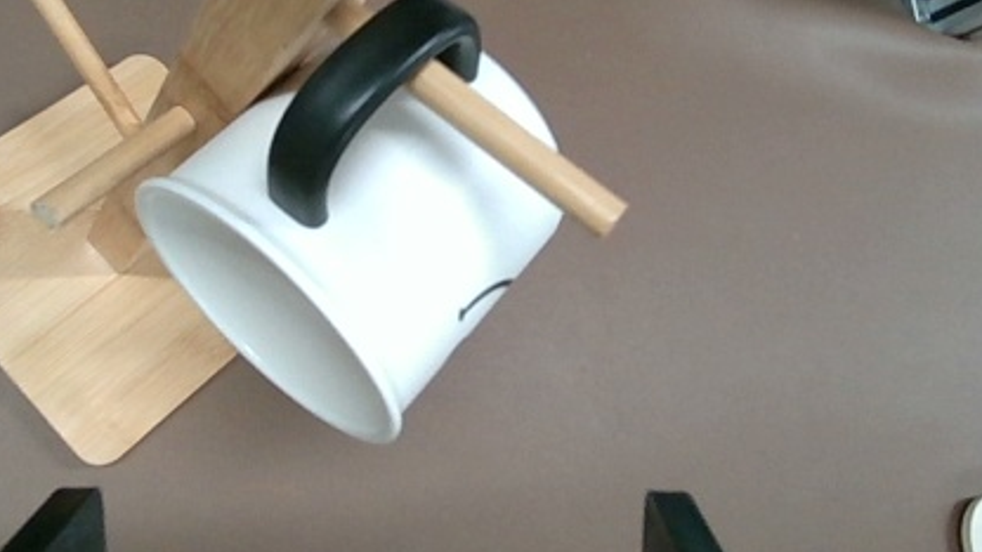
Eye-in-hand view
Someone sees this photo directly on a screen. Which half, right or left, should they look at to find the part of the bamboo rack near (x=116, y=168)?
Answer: left
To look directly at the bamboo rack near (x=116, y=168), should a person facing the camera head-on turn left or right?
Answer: right
